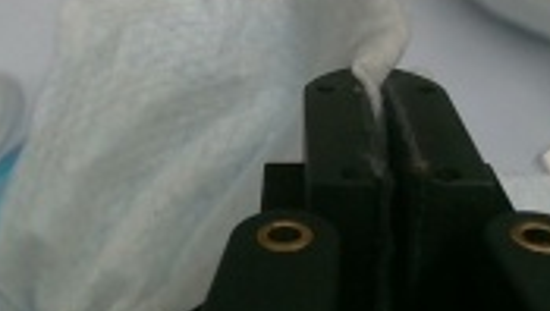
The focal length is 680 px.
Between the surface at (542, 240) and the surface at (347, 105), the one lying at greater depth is the surface at (347, 105).
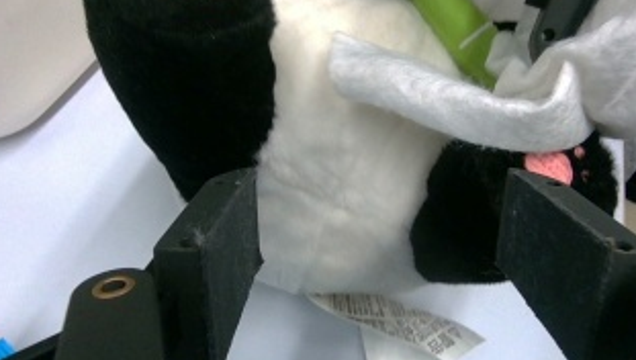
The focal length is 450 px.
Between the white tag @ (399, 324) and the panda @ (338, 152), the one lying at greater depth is the white tag.
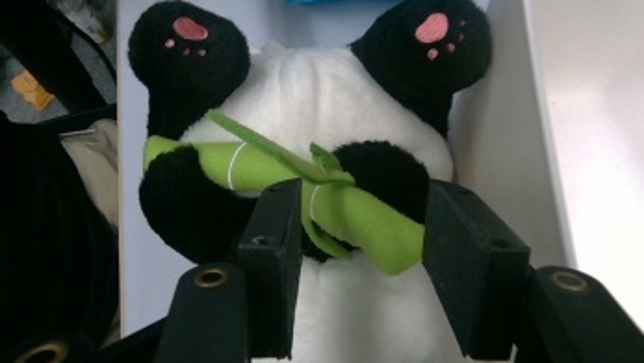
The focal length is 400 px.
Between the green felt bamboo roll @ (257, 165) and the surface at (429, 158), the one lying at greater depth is the surface at (429, 158).
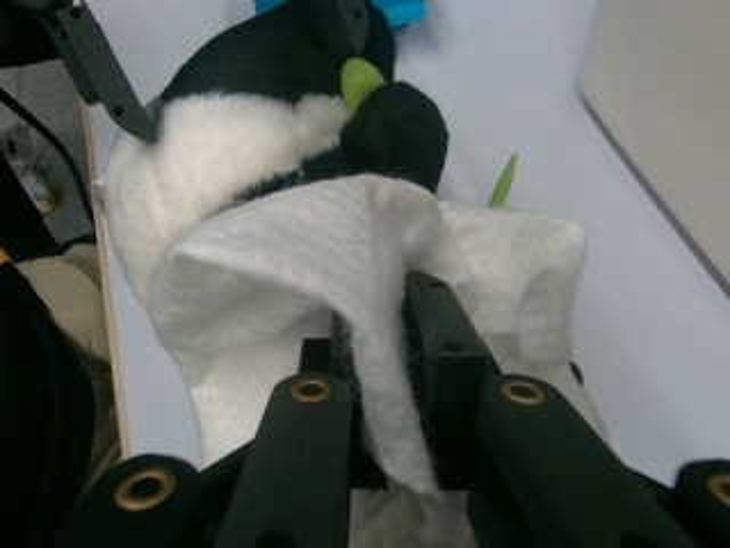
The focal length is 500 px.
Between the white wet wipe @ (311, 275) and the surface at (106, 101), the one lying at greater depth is the surface at (106, 101).
